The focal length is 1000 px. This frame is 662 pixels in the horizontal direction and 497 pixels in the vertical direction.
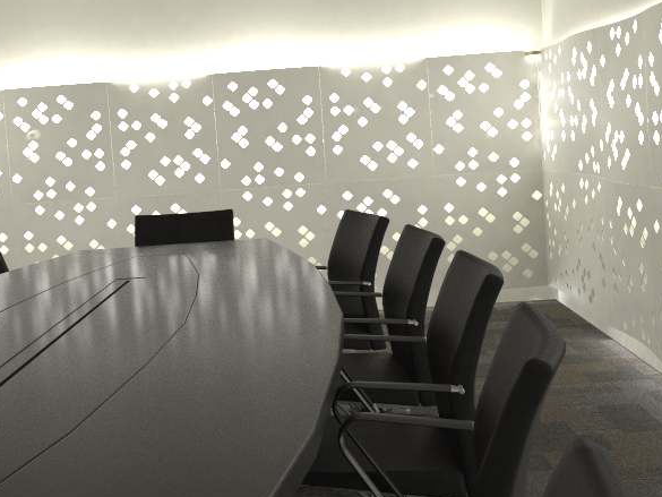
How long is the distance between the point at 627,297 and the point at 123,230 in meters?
2.76

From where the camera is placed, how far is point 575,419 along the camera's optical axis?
355cm

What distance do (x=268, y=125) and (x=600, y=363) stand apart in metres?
2.26

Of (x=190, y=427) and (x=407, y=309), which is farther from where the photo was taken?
(x=407, y=309)

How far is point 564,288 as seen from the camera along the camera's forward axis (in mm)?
5421

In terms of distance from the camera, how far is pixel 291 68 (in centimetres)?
551

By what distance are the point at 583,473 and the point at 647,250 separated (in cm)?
321

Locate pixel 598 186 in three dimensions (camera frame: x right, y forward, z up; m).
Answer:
(1.20, 4.62, 0.28)

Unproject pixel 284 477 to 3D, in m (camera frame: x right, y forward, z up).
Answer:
(-0.06, 1.19, -0.27)

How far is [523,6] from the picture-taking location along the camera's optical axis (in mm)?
5652

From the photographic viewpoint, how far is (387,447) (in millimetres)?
2129

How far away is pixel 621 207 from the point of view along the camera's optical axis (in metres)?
4.17

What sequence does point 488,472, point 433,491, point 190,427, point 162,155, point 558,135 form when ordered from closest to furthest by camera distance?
1. point 488,472
2. point 190,427
3. point 433,491
4. point 558,135
5. point 162,155

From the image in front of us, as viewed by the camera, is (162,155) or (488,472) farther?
(162,155)

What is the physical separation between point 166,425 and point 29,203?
4.47 meters

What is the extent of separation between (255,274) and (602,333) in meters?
2.53

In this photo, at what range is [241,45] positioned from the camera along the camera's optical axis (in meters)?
5.65

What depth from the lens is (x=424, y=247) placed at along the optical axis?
2769mm

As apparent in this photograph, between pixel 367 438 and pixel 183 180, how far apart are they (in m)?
3.59

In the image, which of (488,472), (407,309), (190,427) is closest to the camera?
(488,472)

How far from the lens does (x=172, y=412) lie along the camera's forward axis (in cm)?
148

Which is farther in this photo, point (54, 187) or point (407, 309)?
point (54, 187)

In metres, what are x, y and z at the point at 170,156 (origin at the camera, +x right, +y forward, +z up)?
(-0.90, 5.57, 0.51)
